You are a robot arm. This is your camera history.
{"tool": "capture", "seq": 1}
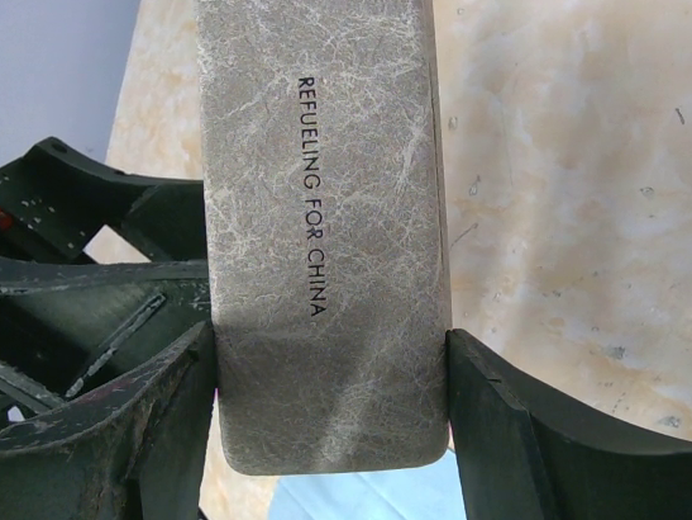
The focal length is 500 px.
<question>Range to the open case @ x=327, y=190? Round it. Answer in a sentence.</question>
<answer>The range from the camera to the open case @ x=327, y=190 is 5 inches.</answer>
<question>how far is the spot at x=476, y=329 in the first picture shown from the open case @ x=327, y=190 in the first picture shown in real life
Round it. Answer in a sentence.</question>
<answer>Measured point to point, the open case @ x=327, y=190 in the first picture shown and the spot at x=476, y=329 in the first picture shown are 6 inches apart.</answer>
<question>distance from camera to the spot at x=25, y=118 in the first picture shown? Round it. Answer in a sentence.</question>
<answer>The spot at x=25, y=118 in the first picture shown appears at a camera distance of 23 inches.</answer>
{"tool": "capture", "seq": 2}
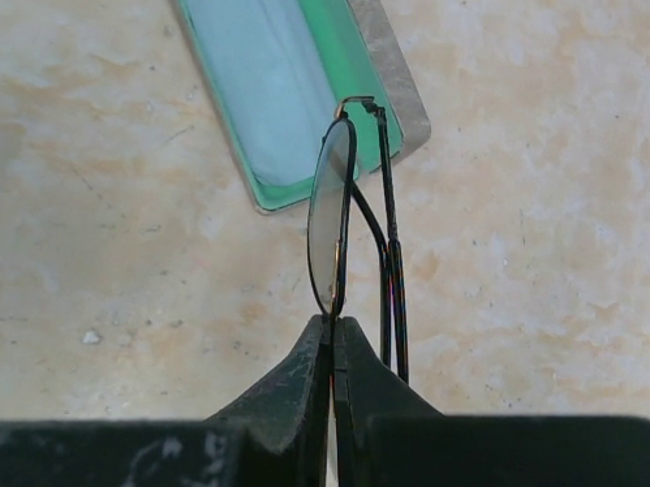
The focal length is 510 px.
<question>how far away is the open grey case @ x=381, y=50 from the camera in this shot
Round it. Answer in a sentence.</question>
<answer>In camera coordinates, the open grey case @ x=381, y=50 has a depth of 9 inches.</answer>
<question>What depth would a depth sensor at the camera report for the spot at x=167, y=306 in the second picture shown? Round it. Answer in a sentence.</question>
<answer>As far as I can tell, the spot at x=167, y=306 in the second picture shown is 11 inches from the camera.</answer>
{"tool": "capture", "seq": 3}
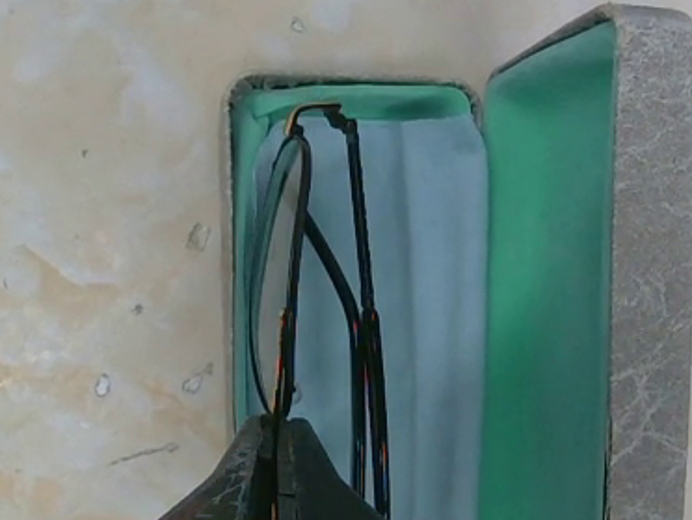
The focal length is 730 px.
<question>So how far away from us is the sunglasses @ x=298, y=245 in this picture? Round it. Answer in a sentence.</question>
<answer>The sunglasses @ x=298, y=245 lie at roughly 7 inches from the camera.</answer>
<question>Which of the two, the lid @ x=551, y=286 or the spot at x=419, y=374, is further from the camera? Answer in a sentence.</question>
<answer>Between the spot at x=419, y=374 and the lid @ x=551, y=286, the one that lies farther from the camera is the spot at x=419, y=374.</answer>
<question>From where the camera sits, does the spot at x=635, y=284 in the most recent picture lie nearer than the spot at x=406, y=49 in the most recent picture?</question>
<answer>Yes</answer>
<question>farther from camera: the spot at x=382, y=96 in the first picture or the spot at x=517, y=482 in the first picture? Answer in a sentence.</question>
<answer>When the spot at x=382, y=96 in the first picture and the spot at x=517, y=482 in the first picture are compared by camera distance, the farther is the spot at x=382, y=96 in the first picture.</answer>
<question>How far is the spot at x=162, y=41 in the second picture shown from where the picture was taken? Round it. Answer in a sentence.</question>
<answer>From where the picture was taken, the spot at x=162, y=41 in the second picture shown is about 12 inches away.</answer>
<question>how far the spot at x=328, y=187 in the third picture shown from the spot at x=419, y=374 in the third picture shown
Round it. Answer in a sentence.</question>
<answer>The vector from the spot at x=328, y=187 in the third picture shown to the spot at x=419, y=374 in the third picture shown has a length of 2 inches.</answer>
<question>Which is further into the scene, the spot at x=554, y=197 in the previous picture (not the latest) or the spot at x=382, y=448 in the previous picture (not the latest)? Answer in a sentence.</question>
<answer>Of the spot at x=554, y=197 in the previous picture (not the latest) and the spot at x=382, y=448 in the previous picture (not the latest), the camera is farther from the spot at x=554, y=197 in the previous picture (not the latest).</answer>
